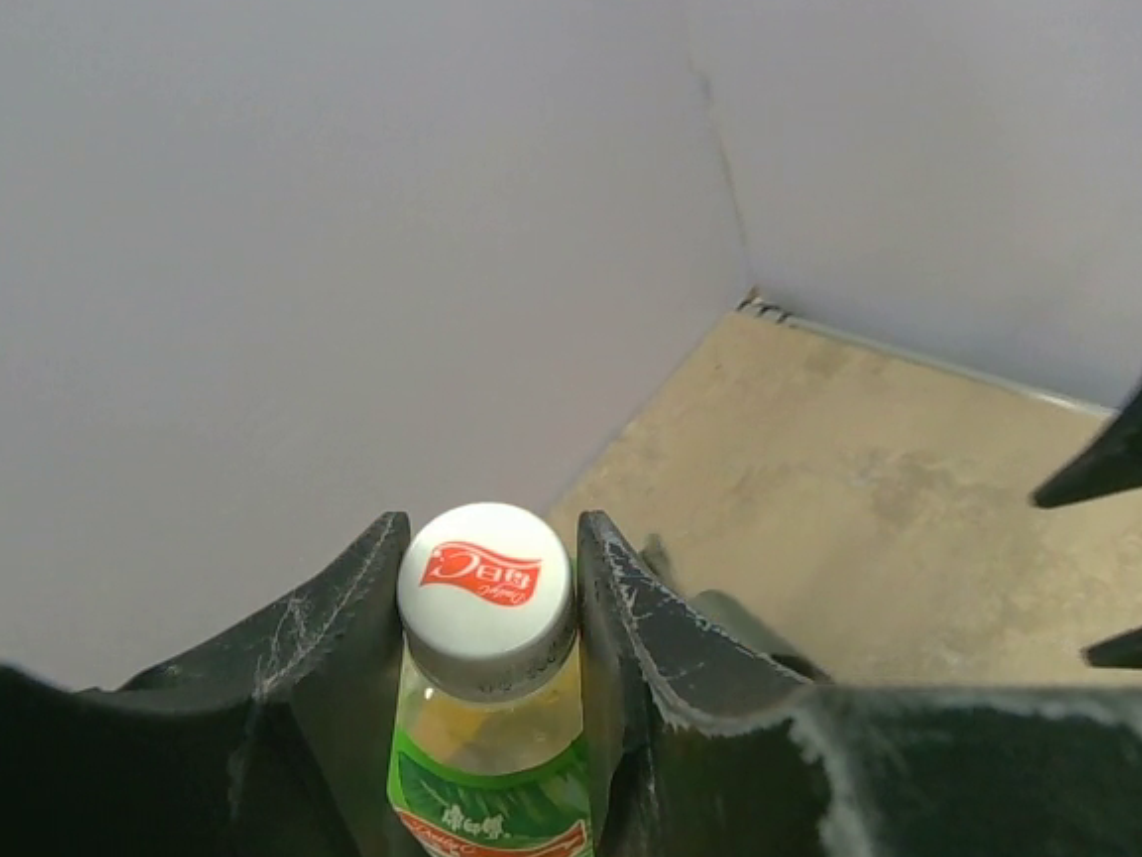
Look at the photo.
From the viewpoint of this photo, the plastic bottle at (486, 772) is 12.2 centimetres away.
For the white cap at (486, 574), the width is 2.6 centimetres.
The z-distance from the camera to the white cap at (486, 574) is 12.1 centimetres.
